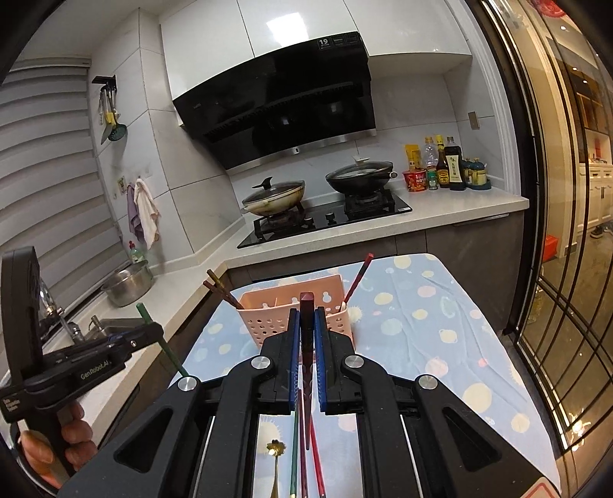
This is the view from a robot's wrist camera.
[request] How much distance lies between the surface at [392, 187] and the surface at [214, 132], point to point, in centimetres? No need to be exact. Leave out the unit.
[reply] 102
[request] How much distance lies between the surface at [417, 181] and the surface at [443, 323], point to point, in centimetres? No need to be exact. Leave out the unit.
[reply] 90
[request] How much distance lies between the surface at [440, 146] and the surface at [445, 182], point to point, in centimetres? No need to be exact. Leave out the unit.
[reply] 19
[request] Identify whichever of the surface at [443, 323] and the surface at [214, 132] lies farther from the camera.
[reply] surface at [214, 132]
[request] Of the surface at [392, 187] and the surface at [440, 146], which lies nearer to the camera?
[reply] surface at [440, 146]
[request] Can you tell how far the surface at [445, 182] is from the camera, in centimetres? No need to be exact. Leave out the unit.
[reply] 103
